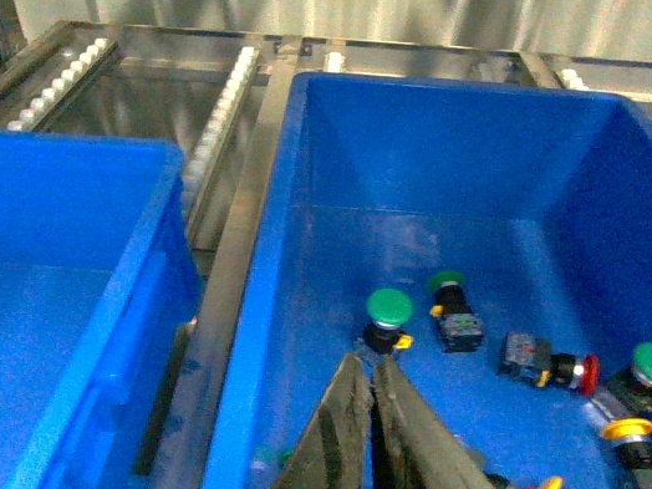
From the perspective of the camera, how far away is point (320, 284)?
20.88 inches

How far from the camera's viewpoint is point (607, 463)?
1.259 feet

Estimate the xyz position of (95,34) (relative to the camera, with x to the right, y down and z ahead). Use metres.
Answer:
(-0.441, -0.401, 0.949)

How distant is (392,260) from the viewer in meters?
0.56

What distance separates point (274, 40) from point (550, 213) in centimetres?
62.0

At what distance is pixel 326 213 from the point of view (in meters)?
0.62

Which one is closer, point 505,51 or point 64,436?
point 64,436

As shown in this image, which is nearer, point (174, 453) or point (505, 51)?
point (174, 453)

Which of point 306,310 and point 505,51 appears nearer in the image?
point 306,310

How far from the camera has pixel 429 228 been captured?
2.000ft

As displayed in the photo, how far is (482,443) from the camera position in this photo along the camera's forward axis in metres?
0.40

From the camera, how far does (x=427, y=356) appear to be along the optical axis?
1.503 feet

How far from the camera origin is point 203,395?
36.2 cm

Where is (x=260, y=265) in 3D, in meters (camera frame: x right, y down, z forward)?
(-0.041, 0.013, 0.312)

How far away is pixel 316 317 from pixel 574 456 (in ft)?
0.82

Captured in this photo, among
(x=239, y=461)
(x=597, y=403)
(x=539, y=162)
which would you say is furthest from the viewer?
(x=539, y=162)

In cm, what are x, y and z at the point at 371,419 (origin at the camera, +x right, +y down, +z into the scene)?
(0.8, 3.0, 8.3)

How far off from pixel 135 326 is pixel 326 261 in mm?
278

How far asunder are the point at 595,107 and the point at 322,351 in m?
0.39

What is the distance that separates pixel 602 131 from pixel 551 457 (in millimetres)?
353

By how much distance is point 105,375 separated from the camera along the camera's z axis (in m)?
0.27

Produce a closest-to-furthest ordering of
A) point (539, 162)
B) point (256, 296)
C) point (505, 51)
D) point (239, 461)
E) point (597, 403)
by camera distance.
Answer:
point (239, 461) < point (256, 296) < point (597, 403) < point (539, 162) < point (505, 51)

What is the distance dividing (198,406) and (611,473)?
32.0 cm
